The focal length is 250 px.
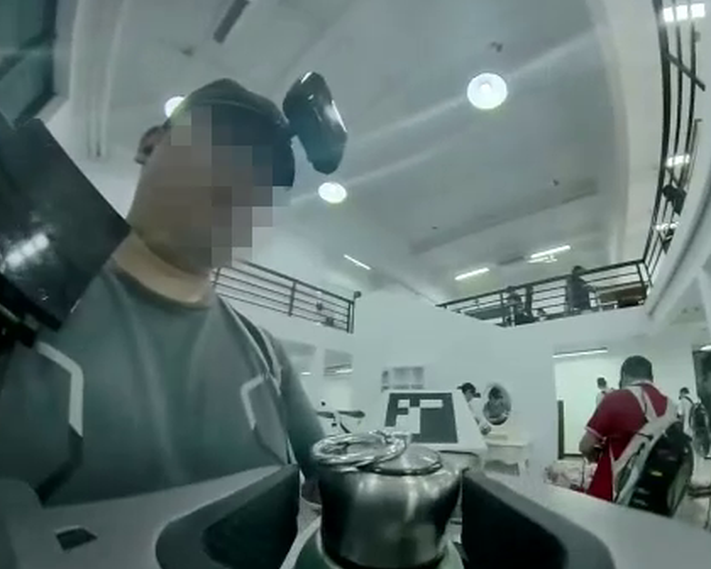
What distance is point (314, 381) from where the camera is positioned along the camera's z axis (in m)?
5.338

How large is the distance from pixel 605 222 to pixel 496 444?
6012mm

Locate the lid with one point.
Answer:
(385, 510)

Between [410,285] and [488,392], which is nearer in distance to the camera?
[488,392]

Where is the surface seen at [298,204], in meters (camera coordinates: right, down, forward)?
(-1.241, -1.779, 5.693)

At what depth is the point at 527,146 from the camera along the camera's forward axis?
151.84 inches

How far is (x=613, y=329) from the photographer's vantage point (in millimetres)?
3111

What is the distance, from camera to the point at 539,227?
18.313ft

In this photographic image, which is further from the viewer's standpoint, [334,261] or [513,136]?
[334,261]

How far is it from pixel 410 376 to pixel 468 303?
9.646ft

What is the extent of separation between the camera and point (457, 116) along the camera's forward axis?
11.998 feet

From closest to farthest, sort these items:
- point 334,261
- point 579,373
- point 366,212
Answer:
point 579,373
point 366,212
point 334,261

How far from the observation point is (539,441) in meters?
2.348

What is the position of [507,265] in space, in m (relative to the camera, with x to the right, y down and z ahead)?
(4.544, -0.751, 7.113)

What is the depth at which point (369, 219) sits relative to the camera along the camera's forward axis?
6085 mm

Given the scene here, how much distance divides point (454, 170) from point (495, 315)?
313.6cm

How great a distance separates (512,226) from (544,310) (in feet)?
7.725

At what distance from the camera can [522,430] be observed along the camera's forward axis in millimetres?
2554
